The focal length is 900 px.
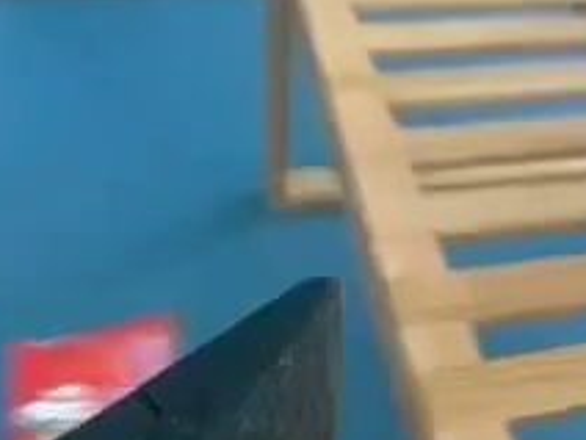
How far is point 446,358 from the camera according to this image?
0.20 metres

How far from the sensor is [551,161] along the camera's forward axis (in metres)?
0.25

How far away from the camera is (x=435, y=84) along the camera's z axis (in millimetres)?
270

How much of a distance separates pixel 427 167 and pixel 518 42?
0.07 m

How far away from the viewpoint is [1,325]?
41.9cm

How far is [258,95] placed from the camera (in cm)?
54.1

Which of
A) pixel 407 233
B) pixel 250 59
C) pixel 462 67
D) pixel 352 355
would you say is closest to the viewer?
pixel 407 233

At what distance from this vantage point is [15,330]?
41.7 cm

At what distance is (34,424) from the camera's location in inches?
9.46

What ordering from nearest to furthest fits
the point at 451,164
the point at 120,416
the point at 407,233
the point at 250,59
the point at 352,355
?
the point at 120,416
the point at 407,233
the point at 451,164
the point at 352,355
the point at 250,59

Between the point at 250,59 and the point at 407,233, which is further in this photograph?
the point at 250,59

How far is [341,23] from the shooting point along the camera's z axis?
291 millimetres

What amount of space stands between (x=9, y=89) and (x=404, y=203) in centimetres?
36.4

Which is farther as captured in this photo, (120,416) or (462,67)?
(462,67)

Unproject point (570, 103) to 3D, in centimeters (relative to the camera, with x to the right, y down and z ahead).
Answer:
(8.8, -3.7, 27.6)

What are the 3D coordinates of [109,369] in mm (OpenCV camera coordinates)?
(-46, 39, 252)

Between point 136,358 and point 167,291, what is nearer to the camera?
point 136,358

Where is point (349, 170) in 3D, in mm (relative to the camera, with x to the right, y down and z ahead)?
(16, -13, 242)

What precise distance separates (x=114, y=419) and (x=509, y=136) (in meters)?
0.20

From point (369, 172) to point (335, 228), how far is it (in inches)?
8.97

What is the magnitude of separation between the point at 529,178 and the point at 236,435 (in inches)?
7.24

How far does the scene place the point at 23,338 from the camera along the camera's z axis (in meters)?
0.41
